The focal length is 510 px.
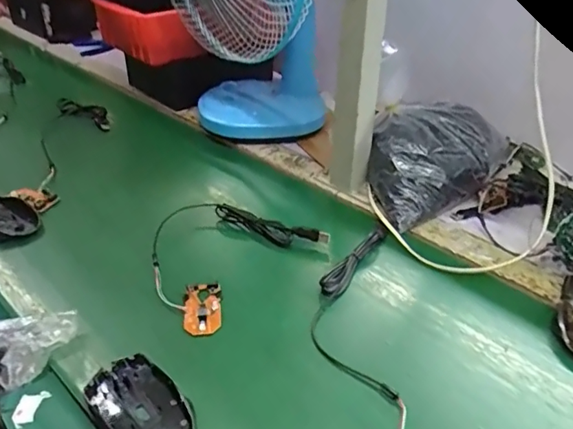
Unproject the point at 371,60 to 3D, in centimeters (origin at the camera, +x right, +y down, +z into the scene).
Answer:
(10.1, -18.3, 60.6)

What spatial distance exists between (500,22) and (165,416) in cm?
84.3

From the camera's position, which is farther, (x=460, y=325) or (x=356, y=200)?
(x=356, y=200)

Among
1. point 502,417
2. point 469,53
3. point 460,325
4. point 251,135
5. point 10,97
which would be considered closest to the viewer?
point 502,417

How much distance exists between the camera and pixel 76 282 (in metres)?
0.654

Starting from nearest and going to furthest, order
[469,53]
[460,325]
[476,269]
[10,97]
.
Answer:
[460,325] < [476,269] < [469,53] < [10,97]

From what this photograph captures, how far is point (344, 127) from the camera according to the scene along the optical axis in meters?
0.663

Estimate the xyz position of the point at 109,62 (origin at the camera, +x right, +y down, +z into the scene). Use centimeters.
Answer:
(-43.1, -37.1, 124.5)

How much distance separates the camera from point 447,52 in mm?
926

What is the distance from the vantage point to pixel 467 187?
69.1cm

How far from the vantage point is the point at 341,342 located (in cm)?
49.5

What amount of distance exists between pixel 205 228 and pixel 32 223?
0.216 metres

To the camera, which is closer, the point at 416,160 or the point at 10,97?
the point at 416,160

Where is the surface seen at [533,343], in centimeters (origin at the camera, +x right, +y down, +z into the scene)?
(24.2, 12.7, 50.2)

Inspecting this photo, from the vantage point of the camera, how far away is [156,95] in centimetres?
102.3

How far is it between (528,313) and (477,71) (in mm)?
569

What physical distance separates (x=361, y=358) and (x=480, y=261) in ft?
0.676

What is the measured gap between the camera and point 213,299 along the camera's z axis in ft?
1.747

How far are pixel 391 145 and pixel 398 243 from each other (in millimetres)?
136

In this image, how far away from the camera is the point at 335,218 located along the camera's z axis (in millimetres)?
810

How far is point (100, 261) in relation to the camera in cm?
65.9

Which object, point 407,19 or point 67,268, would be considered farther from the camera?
point 407,19

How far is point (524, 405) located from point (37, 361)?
16.71 inches
